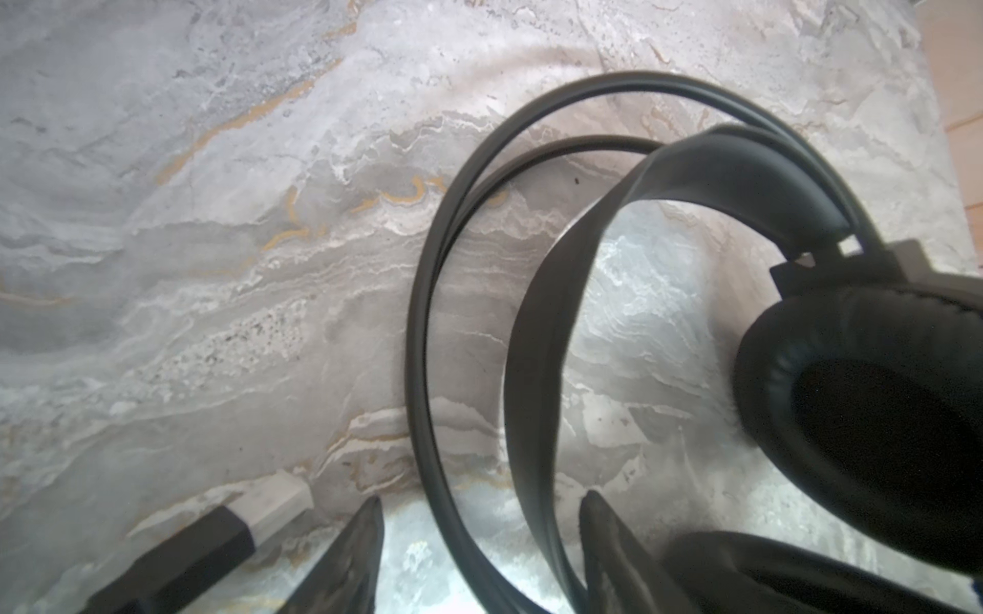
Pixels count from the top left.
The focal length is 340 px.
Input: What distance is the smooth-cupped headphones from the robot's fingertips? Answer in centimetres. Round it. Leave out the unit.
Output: 15
